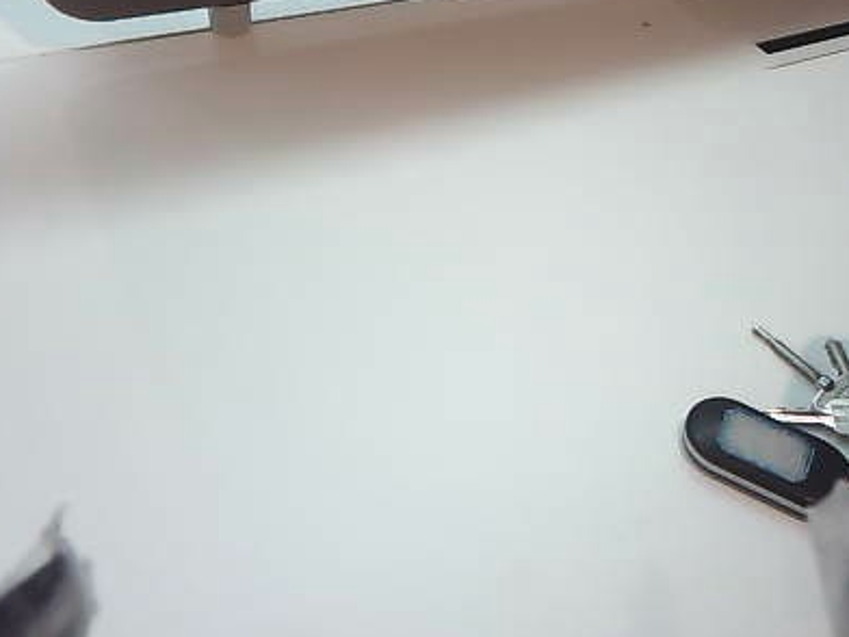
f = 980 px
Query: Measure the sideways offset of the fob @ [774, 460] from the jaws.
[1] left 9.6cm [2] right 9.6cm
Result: [2]
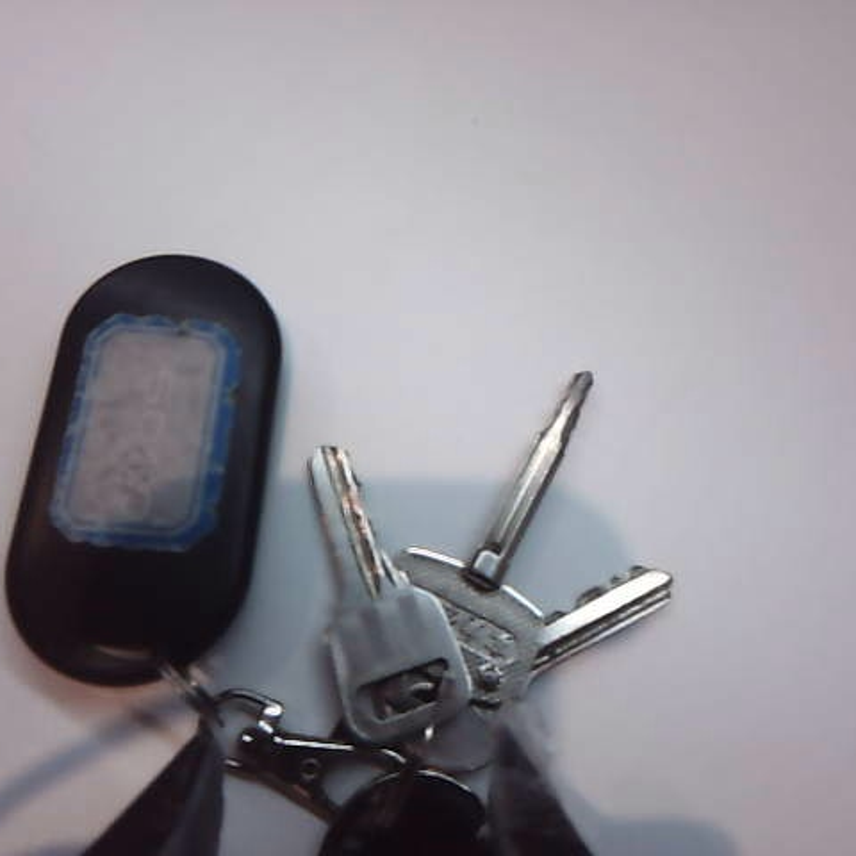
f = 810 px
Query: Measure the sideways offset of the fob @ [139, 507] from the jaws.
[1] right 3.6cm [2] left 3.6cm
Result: [2]
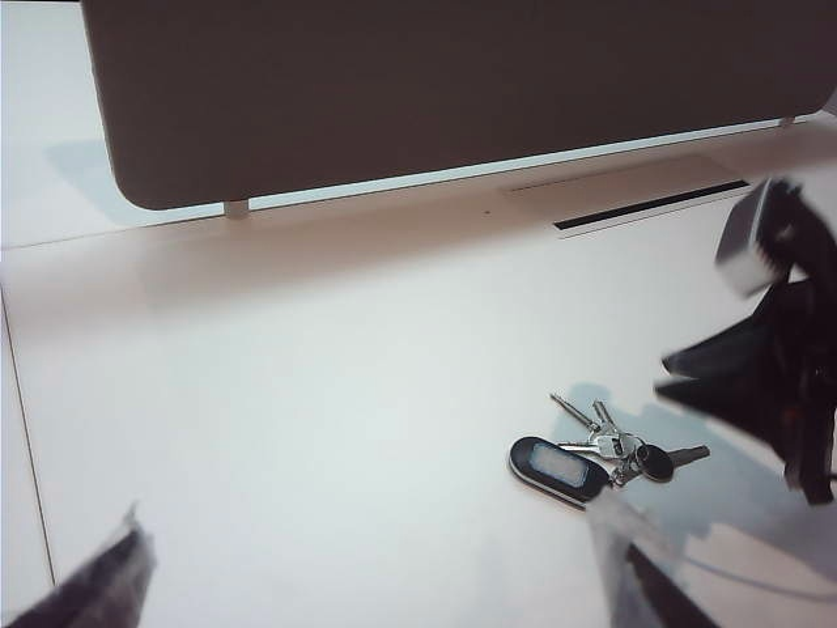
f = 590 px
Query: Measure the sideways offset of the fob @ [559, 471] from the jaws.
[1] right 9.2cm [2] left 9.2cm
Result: [1]
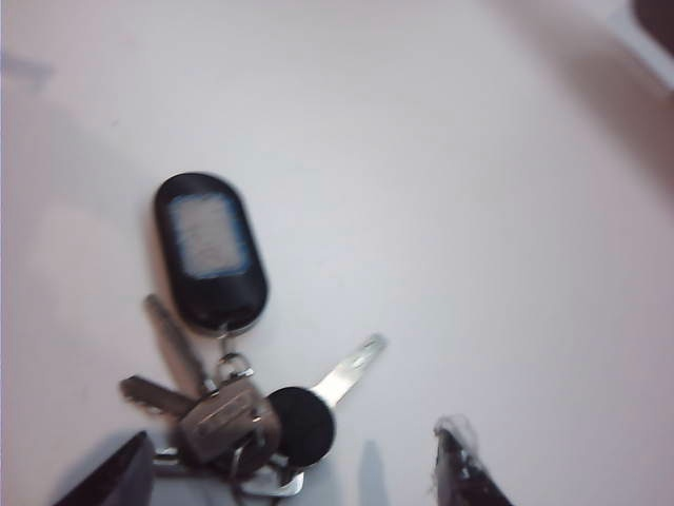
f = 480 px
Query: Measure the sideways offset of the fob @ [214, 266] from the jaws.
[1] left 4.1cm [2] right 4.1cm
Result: [1]
